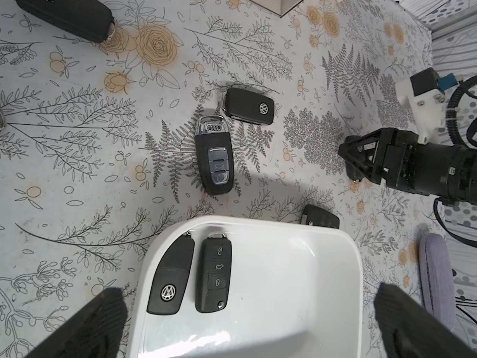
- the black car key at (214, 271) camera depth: 25.6 centimetres
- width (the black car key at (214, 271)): 3.3 centimetres
